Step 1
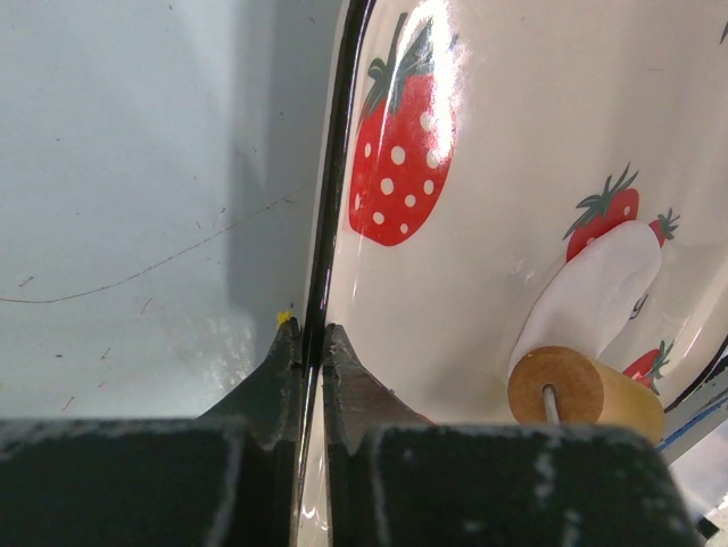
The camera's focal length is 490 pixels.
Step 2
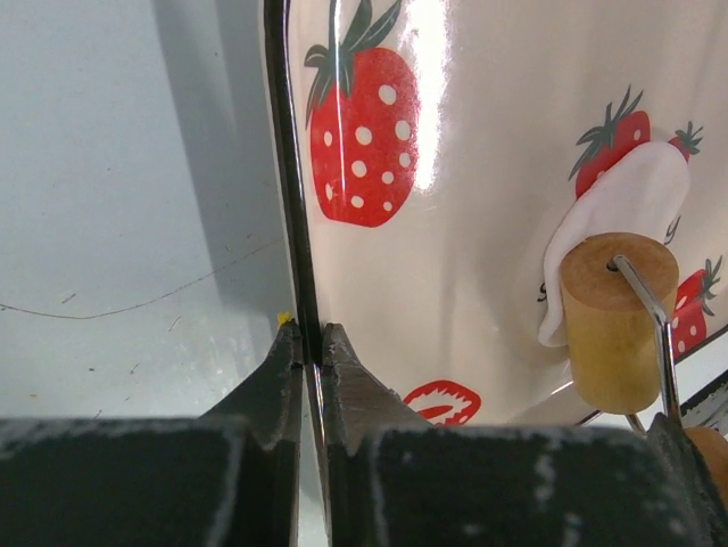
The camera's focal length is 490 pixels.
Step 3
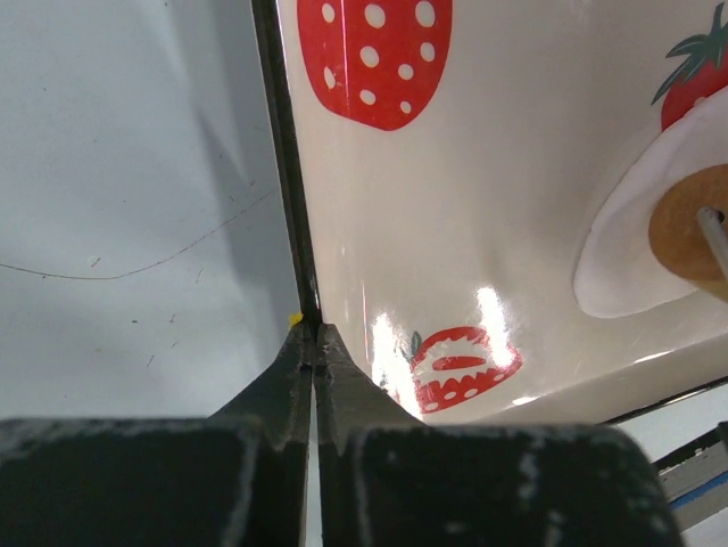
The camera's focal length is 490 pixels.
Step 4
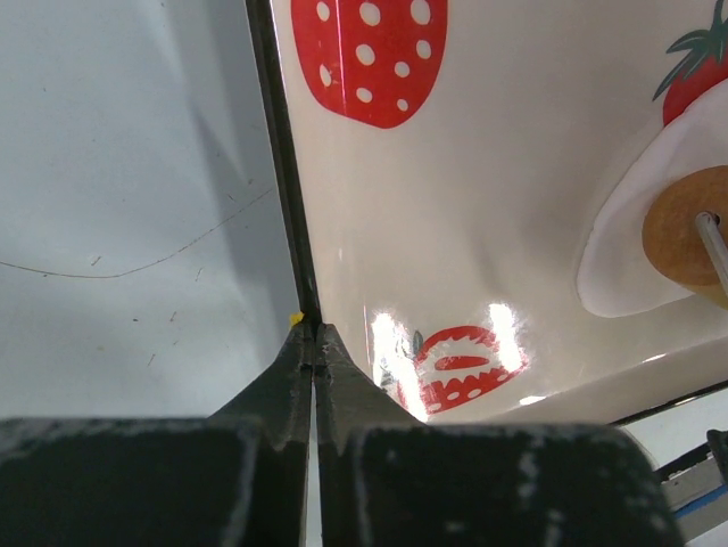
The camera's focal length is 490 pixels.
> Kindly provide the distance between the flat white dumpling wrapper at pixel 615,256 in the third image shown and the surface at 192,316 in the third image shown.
Estimated: 159 mm.
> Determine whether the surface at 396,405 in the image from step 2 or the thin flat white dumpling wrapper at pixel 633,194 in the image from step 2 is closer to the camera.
Going with the surface at 396,405 in the image from step 2.
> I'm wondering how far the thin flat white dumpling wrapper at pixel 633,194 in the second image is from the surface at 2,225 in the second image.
Estimated: 236 mm.
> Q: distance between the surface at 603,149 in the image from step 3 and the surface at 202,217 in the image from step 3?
Close to 131 mm.
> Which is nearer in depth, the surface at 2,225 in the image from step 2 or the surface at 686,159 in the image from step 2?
The closer one is the surface at 2,225 in the image from step 2.
